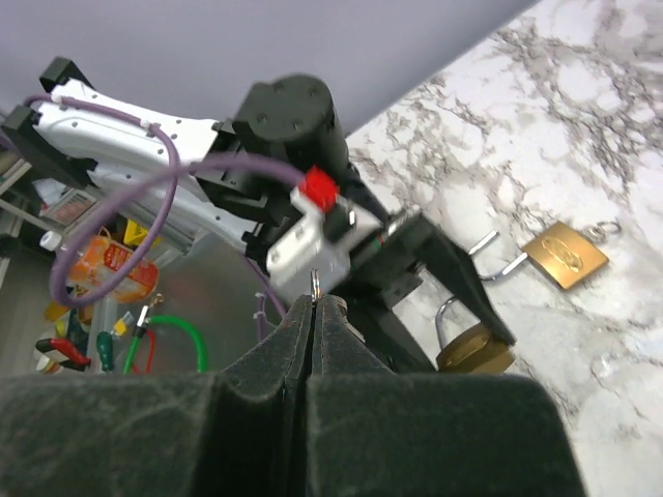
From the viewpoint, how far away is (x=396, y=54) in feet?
2.263

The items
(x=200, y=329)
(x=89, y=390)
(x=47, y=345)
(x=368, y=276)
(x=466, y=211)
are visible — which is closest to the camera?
(x=89, y=390)

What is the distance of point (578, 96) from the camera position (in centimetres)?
51.3

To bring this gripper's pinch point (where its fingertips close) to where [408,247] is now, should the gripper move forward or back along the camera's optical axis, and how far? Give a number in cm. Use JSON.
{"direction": "forward", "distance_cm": 9.5}

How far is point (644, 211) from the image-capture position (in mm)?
406

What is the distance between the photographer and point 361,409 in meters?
0.032

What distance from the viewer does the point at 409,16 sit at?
2.134 ft

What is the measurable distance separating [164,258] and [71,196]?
1.654 meters

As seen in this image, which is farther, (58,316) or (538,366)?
(58,316)

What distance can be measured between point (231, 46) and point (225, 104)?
0.305 feet

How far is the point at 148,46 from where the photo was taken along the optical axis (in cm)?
58.1

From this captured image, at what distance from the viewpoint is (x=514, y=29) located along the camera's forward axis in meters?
0.635

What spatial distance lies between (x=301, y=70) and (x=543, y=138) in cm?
38.7

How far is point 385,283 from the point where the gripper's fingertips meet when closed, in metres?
0.154

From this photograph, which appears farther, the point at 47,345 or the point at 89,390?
the point at 47,345

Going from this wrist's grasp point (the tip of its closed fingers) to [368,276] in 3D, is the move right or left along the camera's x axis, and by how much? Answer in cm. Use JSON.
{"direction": "right", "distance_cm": 2.9}

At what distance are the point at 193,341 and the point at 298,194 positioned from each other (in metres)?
0.529

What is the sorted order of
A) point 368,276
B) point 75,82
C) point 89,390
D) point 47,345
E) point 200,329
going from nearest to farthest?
point 89,390 → point 368,276 → point 75,82 → point 200,329 → point 47,345

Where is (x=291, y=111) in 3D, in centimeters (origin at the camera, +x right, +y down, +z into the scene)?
(-2.7, -8.8, 25.5)

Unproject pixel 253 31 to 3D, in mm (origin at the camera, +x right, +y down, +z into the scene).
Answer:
(-122, -329, 606)

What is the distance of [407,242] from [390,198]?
0.363 m

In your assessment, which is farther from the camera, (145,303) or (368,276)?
(145,303)

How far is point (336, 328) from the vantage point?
107 millimetres

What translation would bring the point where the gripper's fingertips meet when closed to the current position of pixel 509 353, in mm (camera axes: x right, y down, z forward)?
(124, 50, 124)

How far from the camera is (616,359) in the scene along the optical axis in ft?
1.180

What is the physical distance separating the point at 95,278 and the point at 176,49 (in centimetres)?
41.6

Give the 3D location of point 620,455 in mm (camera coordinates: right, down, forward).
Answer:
(233, 167, 328)
